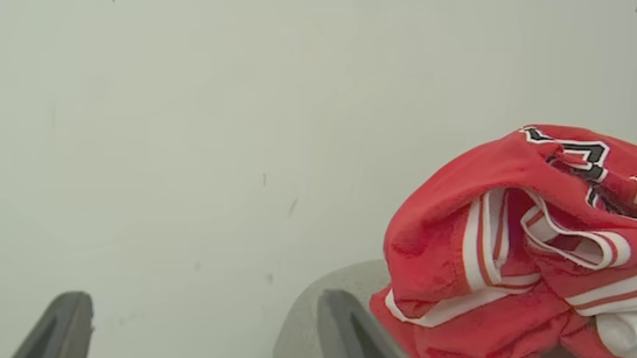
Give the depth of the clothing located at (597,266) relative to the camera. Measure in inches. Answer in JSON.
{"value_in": 12.1}
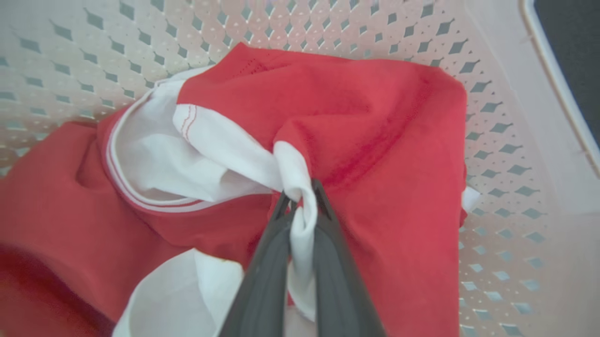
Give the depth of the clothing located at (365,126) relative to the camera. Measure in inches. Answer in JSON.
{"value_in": 4.6}
